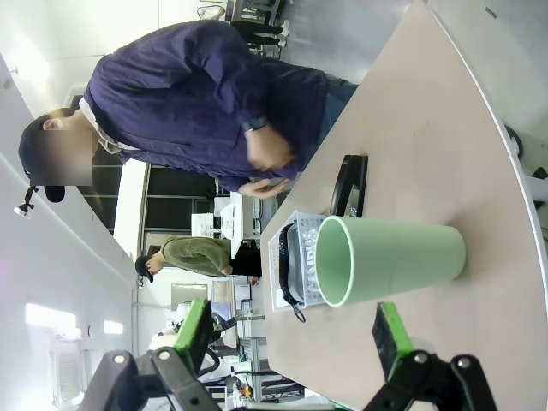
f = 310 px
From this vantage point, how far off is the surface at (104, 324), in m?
3.352 m.
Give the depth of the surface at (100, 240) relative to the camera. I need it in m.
3.598 m.
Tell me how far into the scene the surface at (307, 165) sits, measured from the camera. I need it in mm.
830 mm.
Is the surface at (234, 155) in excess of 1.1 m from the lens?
No.
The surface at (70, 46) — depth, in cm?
298.2 cm.
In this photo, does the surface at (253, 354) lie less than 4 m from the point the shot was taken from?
Yes.
